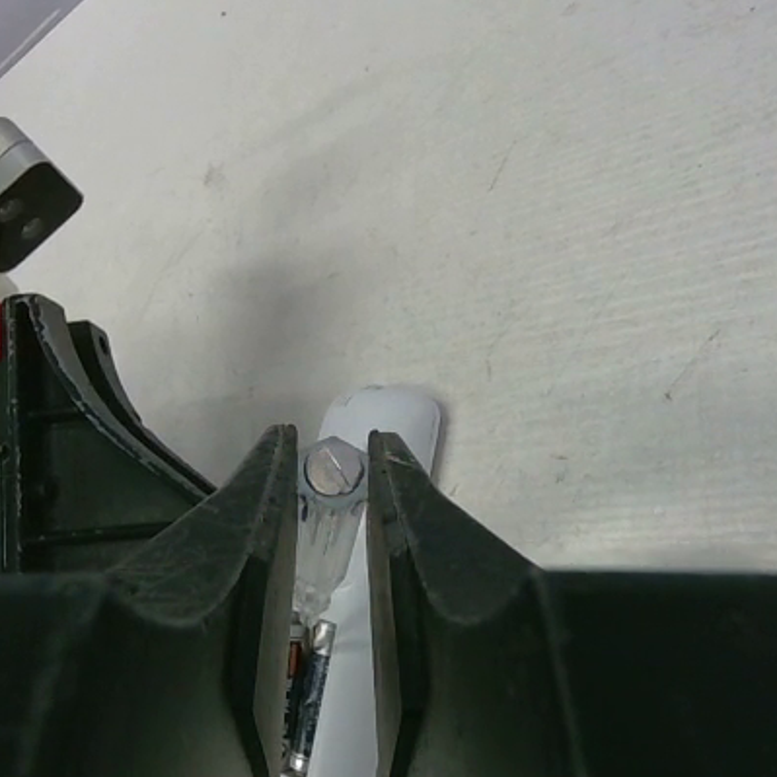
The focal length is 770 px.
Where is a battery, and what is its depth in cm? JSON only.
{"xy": [316, 674], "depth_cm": 22.5}
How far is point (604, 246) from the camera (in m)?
0.224
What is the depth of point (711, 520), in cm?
18.1
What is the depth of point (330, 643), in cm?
22.5
